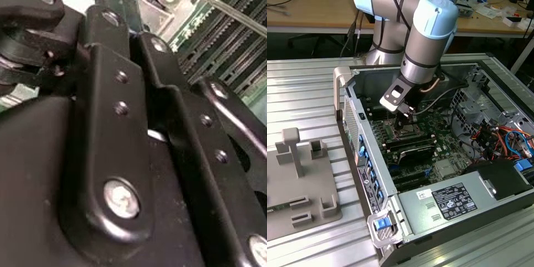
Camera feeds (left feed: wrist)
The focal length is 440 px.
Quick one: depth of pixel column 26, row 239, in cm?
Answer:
6.4 cm from the camera.
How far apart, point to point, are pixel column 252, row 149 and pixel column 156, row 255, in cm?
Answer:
Around 5.4 cm, point to point.
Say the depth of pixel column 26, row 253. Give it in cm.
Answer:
6.3 cm from the camera.
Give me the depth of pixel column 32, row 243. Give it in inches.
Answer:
Its depth is about 2.5 in.
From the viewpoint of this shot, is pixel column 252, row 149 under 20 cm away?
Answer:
yes
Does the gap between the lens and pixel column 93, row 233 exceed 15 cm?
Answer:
no
